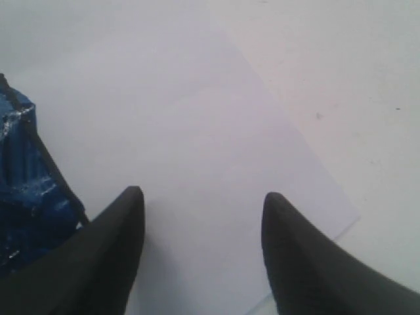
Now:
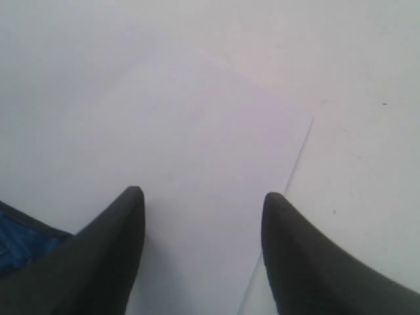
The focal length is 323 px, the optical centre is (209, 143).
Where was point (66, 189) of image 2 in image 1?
[80, 192]
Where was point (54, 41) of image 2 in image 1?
[69, 45]
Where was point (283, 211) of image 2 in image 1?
on the gripper
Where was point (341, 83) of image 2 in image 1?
[354, 87]
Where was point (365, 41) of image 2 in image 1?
[378, 44]
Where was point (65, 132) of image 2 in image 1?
[79, 136]
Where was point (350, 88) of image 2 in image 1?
[363, 93]
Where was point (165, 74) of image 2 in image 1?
[177, 78]
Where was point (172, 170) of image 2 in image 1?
[184, 174]
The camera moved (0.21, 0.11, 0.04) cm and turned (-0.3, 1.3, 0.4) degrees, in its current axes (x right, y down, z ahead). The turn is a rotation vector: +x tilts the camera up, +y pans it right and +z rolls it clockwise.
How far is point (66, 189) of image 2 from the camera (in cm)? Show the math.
In image 1: (80, 192)
Lens distortion: small
Corrected for the turn = (80, 192) rotated by (0.3, -1.3, -0.4) degrees = (72, 192)
Shift in x = 72 - 66 = 6 px, too small to triangulate
Depth by eye ≈ 13.1 cm
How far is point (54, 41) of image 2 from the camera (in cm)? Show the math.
In image 1: (69, 45)
Lens distortion: small
Corrected for the turn = (69, 45) rotated by (0.3, -1.3, -0.4) degrees = (59, 43)
Shift in x = 59 - 54 = 5 px, too small to triangulate
Depth by eye ≈ 15.0 cm
